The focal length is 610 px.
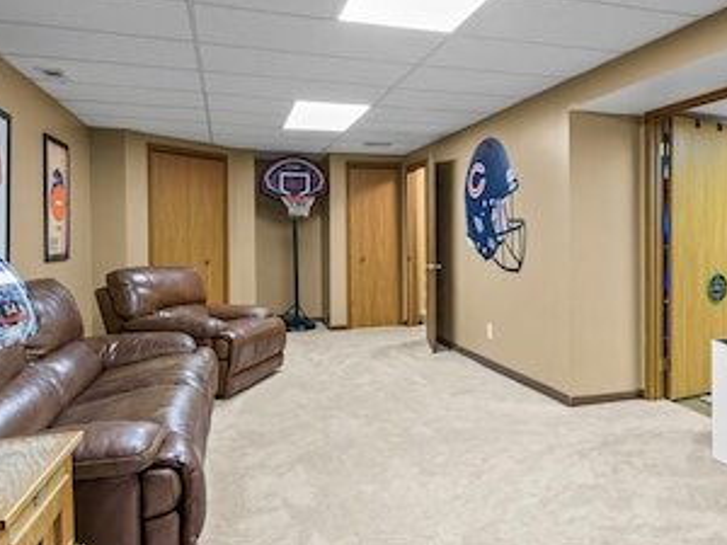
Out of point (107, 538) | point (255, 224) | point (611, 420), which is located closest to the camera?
point (107, 538)

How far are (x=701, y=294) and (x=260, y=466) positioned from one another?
314 cm

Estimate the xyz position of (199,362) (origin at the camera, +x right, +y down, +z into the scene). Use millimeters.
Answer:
(-922, 517, 3901)

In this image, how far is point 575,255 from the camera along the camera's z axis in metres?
4.04

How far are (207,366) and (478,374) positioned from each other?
2.29 m

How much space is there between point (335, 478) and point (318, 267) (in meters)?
5.41

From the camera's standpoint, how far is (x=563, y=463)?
10.0ft

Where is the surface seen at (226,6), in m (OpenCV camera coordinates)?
(-0.56, -1.16, 2.72)

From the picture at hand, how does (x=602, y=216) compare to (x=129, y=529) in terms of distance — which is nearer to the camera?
(x=129, y=529)

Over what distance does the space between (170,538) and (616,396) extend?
123 inches

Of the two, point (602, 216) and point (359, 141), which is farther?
point (359, 141)

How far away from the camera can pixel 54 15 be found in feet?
9.77

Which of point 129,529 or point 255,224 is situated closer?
point 129,529

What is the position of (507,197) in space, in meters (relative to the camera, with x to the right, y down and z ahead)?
(1.23, -0.64, 4.94)

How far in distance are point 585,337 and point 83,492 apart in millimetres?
3116

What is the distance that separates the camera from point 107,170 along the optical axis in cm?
618

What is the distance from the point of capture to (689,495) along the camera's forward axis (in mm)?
2587

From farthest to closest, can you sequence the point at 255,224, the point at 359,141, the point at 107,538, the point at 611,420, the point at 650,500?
the point at 255,224
the point at 359,141
the point at 611,420
the point at 650,500
the point at 107,538

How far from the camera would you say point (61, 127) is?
5.21 m

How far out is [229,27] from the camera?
301 centimetres

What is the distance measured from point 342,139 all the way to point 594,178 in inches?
128

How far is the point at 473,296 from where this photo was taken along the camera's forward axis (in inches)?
224

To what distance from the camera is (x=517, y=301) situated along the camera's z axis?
4.85 meters
